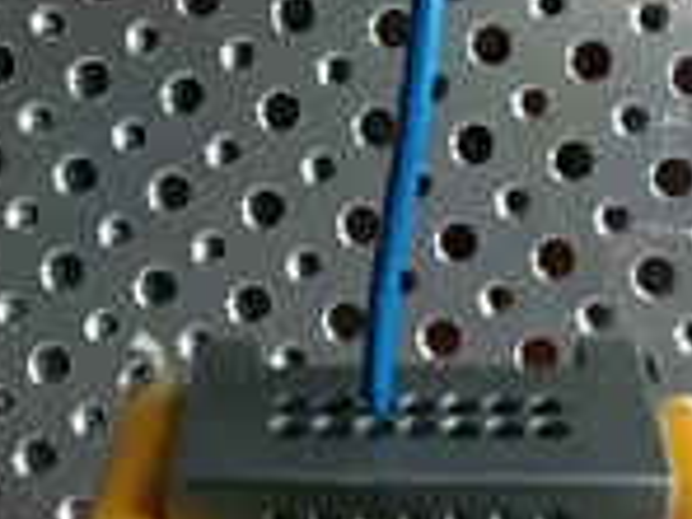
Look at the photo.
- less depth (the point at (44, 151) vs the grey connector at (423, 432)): the grey connector at (423, 432)
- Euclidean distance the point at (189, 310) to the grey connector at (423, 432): 0.170 meters
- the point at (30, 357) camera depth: 0.299 meters
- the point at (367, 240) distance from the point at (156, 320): 0.047 meters
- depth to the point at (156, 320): 0.294 meters
